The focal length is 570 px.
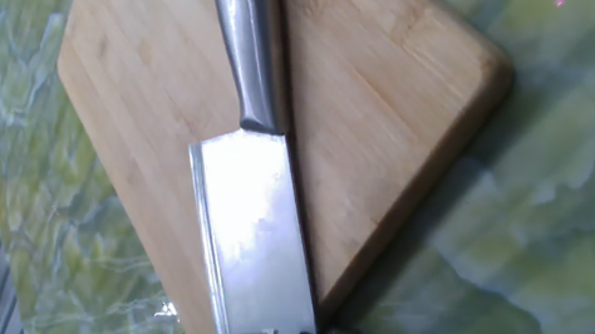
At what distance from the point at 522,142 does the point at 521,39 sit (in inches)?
1.44

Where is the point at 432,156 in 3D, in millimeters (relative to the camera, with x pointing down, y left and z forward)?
(-4, -50, 211)

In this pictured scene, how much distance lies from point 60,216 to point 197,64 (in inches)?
11.35

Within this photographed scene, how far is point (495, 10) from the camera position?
0.210 m

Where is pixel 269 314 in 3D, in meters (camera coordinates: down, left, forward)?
(0.063, 0.012, 0.241)

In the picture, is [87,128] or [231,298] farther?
[87,128]

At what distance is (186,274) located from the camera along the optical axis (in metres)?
0.339

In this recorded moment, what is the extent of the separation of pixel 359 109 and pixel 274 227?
0.061m

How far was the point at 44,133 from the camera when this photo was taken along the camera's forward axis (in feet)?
1.857

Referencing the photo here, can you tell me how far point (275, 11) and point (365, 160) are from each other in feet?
0.262

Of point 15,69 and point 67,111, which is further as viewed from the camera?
point 15,69

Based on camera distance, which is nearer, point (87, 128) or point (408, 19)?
point (408, 19)

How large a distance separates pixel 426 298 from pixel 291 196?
70 mm

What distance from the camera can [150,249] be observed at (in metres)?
0.372

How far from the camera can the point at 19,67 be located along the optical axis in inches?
24.33

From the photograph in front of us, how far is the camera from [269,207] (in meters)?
0.241

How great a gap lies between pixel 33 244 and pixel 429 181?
0.502 meters

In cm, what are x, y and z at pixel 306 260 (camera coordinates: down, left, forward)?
(4.0, -0.4, 24.2)

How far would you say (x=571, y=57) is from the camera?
189 millimetres

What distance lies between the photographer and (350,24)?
0.240 meters

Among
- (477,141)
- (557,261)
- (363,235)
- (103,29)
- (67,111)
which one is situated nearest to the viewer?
(557,261)

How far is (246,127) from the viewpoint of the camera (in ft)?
0.805

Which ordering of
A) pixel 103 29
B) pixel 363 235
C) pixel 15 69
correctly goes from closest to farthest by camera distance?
pixel 363 235 → pixel 103 29 → pixel 15 69
